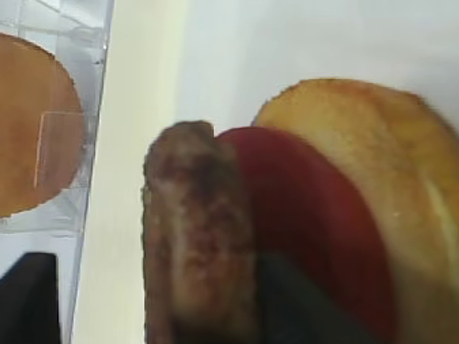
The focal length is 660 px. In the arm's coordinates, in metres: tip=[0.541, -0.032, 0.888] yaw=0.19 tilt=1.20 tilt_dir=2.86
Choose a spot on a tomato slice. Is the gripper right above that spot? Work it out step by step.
Tomato slice: at (304, 223)
Going straight down, the gripper lands at: (320, 276)
Gap right in the image: about -0.004 m
Gap up in the image: about 0.011 m
Image right, in the arm's axes = (cos(yaw), sin(yaw)) = (cos(0.19), sin(0.19)) = (0.982, 0.189)
Image up, in the arm's axes = (-sin(yaw), cos(yaw)) = (-0.189, 0.982)
Move = gap right * image right + gap up * image up = -0.004 * (0.982, 0.189) + 0.011 * (-0.189, 0.982) = (-0.006, 0.010) m
Goal = tip + move = (0.541, -0.032) + (-0.006, 0.010) = (0.535, -0.022) m
Length of the move = sqrt((-0.006)^2 + 0.010^2) = 0.012 m
Lined up (within 0.02 m)? 0.012 < 0.02, so yes
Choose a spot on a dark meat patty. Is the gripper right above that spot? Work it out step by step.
Dark meat patty: at (195, 294)
Going straight down, the gripper lands at: (320, 276)
Gap right in the image: about 0.015 m, after correcting for the viewing angle (in raw pixels, the point is left of the landing spot)
Gap up in the image: about 0.001 m
Image right, in the arm's axes = (cos(yaw), sin(yaw)) = (cos(0.19), sin(0.19)) = (0.982, 0.189)
Image up, in the arm's axes = (-sin(yaw), cos(yaw)) = (-0.189, 0.982)
Move = gap right * image right + gap up * image up = 0.015 * (0.982, 0.189) + 0.001 * (-0.189, 0.982) = (0.015, 0.004) m
Goal = tip + move = (0.541, -0.032) + (0.015, 0.004) = (0.556, -0.028) m
Length of the move = sqrt(0.015^2 + 0.004^2) = 0.016 m
Lined up (within 0.02 m)? 0.016 < 0.02, so yes
